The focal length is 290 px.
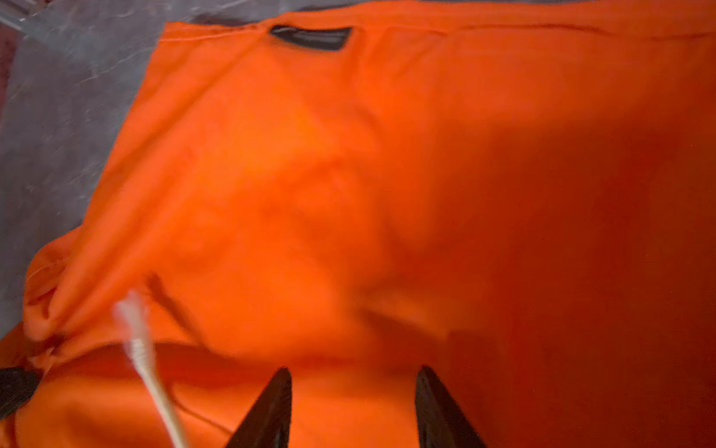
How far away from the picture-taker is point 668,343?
8.4 centimetres

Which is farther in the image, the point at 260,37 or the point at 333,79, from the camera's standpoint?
the point at 260,37

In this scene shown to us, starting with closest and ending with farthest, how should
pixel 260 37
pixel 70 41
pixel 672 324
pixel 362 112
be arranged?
pixel 672 324, pixel 362 112, pixel 260 37, pixel 70 41

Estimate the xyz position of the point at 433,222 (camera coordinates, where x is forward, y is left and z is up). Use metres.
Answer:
(0.113, -0.029, 0.001)

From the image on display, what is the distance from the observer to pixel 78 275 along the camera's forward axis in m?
0.177

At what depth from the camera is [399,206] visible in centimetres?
11.7

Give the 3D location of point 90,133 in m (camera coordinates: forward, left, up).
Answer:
(0.247, 0.234, 0.074)

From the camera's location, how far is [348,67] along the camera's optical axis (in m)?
0.130

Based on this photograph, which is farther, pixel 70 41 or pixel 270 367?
pixel 70 41

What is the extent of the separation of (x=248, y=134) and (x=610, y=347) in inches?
6.24

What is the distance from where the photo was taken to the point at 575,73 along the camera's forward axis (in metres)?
0.099

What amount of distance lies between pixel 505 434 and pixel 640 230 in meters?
0.072

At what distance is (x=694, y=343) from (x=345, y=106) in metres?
0.132

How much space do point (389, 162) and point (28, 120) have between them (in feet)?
1.450

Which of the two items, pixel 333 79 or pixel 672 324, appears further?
pixel 333 79

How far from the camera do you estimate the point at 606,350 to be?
8.9 centimetres

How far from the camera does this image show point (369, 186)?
12.2cm

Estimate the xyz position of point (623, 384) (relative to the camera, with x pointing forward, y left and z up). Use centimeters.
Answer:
(8.6, -7.5, -4.3)

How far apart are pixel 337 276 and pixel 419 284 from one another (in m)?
0.034

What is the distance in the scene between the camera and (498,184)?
0.348ft

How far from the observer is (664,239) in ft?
0.287

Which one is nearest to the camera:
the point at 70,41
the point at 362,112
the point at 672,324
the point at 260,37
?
the point at 672,324

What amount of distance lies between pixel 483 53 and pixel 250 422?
13.4 cm
